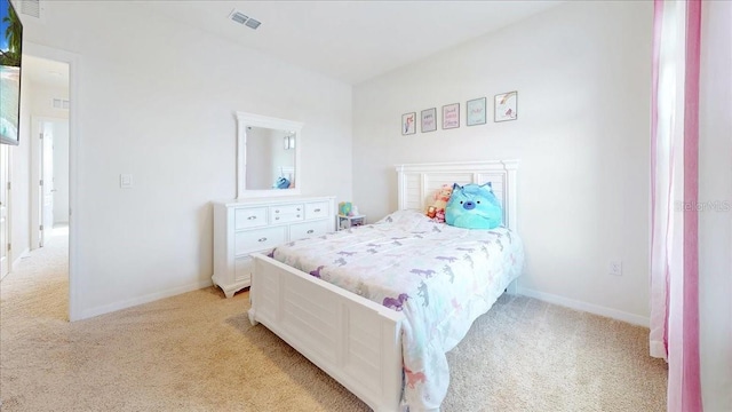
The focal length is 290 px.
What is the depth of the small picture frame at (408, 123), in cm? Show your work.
Endpoints: (408, 112), (408, 135)
Real span ≈ 28.8 cm
Span in the image = 135 - 112 = 23 px
Distance = focal length × real span / span in the image = 290 × 28.8 / 23 = 363.1 cm
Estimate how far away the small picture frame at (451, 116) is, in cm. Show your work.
Endpoints: (451, 103), (451, 129)
Real span ≈ 29.1 cm
Span in the image = 129 - 103 = 26 px
Distance = focal length × real span / span in the image = 290 × 29.1 / 26 = 324.6 cm
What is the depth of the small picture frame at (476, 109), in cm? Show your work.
Endpoints: (476, 98), (476, 125)
Real span ≈ 28.9 cm
Span in the image = 125 - 98 = 27 px
Distance = focal length × real span / span in the image = 290 × 28.9 / 27 = 310.4 cm
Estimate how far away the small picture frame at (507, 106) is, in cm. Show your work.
Endpoints: (505, 92), (505, 121)
Real span ≈ 28.6 cm
Span in the image = 121 - 92 = 29 px
Distance = focal length × real span / span in the image = 290 × 28.6 / 29 = 286.0 cm
